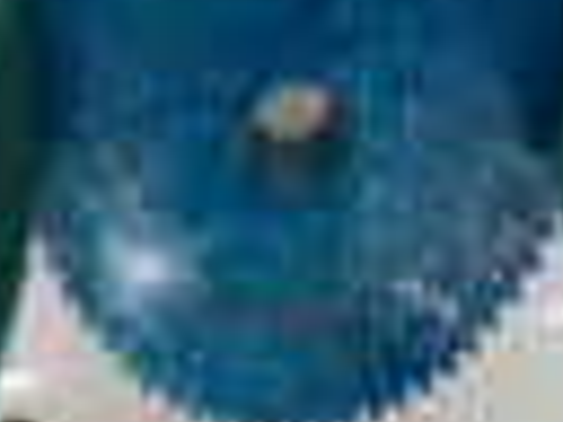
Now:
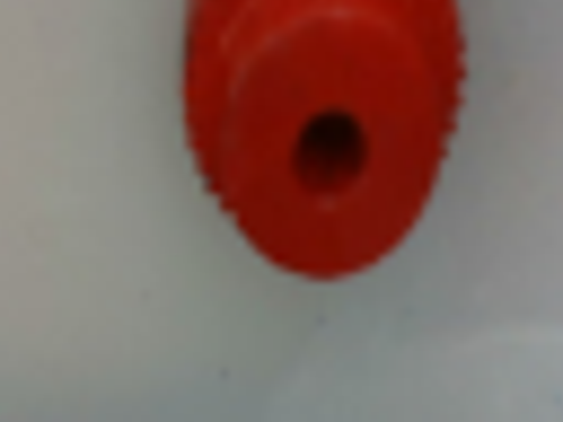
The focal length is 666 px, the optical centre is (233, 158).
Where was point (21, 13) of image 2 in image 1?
out of view
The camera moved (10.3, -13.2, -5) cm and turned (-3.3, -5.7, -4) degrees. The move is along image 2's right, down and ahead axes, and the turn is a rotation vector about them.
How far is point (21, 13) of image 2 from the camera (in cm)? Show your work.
In image 1: out of view, so can't triangulate
Estimated depth: about 22.7 cm
